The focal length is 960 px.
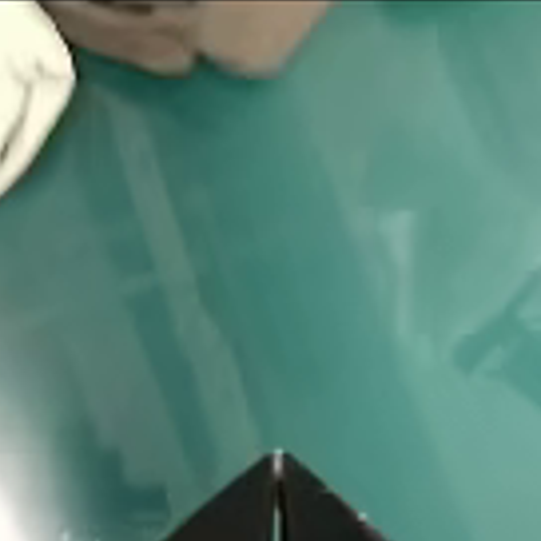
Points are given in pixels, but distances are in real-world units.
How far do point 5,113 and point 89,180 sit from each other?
65 mm

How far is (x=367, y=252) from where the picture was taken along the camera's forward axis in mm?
514

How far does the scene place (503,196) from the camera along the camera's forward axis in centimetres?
53.2

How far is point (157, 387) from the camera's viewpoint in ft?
1.58

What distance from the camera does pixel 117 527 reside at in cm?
46.7

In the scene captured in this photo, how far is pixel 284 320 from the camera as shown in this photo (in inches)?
19.65

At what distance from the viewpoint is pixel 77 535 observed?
1.519 ft

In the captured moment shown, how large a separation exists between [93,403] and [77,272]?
0.222 ft

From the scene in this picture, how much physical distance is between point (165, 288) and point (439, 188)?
160 millimetres

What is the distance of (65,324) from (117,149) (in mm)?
96

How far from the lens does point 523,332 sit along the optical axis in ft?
1.70

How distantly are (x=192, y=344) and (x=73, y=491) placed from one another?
95 mm

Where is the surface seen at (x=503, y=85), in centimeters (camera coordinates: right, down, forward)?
(13.1, -10.4, 54.7)

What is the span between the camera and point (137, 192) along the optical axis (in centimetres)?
50.4

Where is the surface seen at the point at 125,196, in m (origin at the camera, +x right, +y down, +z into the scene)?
(-0.075, -0.038, 0.502)

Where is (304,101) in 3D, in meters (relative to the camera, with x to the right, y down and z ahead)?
(0.018, -0.091, 0.528)

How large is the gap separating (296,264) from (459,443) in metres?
0.13

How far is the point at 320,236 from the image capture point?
512 mm
